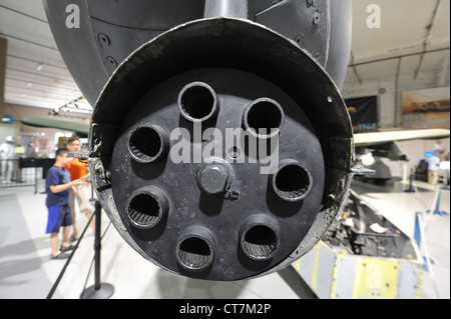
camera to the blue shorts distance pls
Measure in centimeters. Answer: 326 centimetres from the camera.
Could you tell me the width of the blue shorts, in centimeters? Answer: 36 centimetres or so.
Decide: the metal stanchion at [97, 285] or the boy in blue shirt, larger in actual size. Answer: It'd be the boy in blue shirt.
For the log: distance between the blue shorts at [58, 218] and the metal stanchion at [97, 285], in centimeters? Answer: I'd say 115 centimetres.
